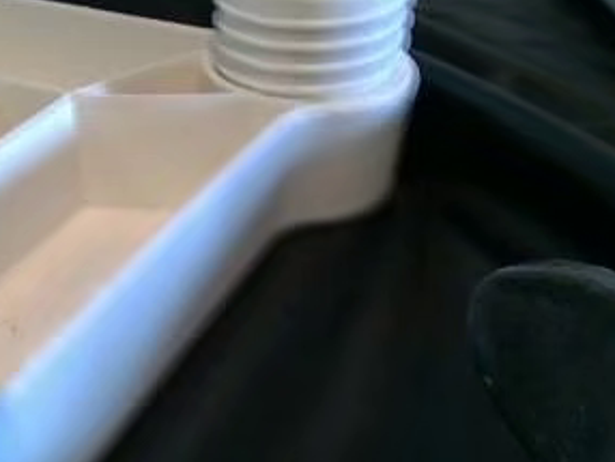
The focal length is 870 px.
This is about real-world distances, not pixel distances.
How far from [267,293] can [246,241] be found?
0.014 meters

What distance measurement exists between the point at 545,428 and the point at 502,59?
237mm

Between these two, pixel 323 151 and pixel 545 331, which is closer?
pixel 545 331

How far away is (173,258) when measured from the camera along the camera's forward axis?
0.573 ft

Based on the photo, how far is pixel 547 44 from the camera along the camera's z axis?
0.330 meters

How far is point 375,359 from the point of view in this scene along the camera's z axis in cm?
18.8

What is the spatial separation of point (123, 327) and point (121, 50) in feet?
0.416

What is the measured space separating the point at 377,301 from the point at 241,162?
0.045 m

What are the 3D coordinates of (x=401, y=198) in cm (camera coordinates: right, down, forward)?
(2.5, -0.9, 24.4)

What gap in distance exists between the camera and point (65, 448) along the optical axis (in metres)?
0.149

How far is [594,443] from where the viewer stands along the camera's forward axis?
0.269 feet

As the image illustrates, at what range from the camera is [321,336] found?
0.196 metres

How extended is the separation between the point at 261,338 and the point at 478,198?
0.261 ft

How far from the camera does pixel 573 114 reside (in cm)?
27.7

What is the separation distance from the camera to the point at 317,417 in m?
0.171

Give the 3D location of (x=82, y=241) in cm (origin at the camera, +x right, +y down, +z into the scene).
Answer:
(-5.6, 0.3, 21.2)

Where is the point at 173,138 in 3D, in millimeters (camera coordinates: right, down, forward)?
(-35, -24, 224)

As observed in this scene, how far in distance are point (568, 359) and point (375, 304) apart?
11.9cm

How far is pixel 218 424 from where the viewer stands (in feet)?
0.557
